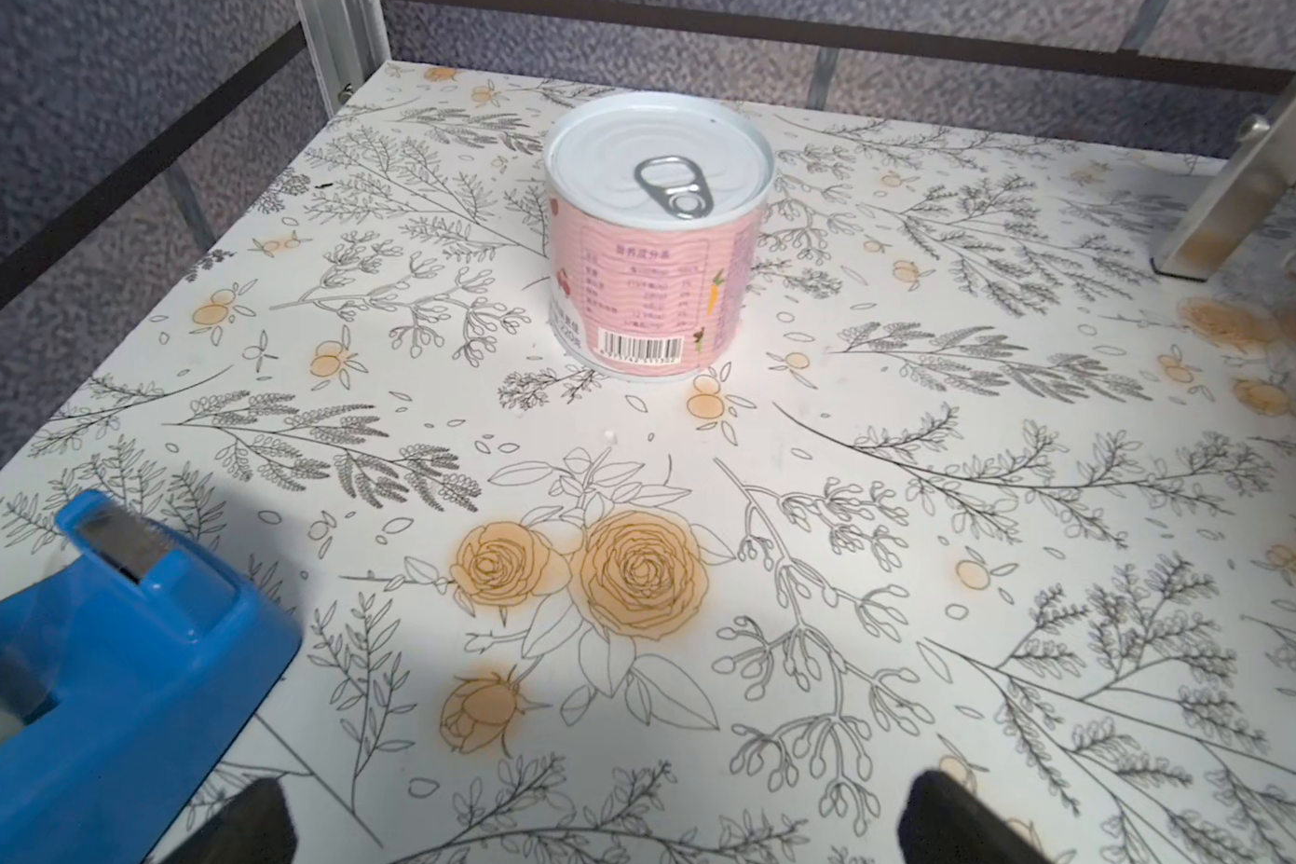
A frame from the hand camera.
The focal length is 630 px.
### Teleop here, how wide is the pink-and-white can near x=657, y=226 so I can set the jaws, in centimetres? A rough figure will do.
Roughly 7 centimetres

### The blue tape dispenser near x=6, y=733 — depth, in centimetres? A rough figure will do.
Roughly 12 centimetres

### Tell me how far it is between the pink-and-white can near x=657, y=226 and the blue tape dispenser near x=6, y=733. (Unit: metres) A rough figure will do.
Roughly 0.18 metres

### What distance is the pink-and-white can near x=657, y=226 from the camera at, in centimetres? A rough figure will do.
Roughly 18 centimetres

